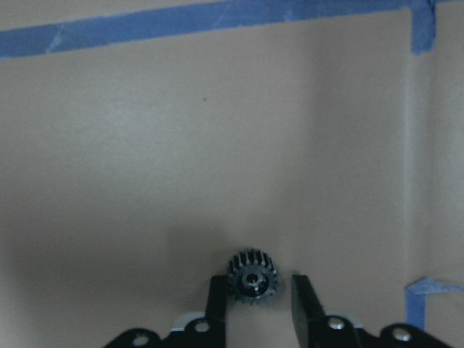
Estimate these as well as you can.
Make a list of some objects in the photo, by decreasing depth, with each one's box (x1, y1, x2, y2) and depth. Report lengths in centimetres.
- blue tape: [405, 278, 464, 330]; 16.1 cm
- black metal gear: [228, 249, 278, 304]; 14.9 cm
- blue tape: [0, 0, 435, 60]; 12.6 cm

